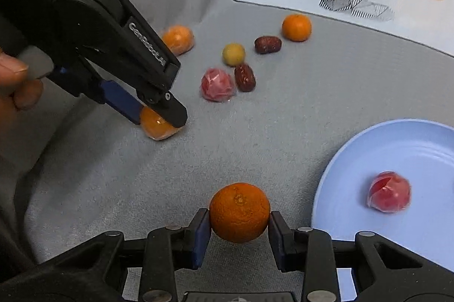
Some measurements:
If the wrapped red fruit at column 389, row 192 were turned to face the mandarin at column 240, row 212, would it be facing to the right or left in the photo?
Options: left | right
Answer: left
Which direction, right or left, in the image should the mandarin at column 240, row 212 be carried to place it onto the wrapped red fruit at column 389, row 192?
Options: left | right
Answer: right
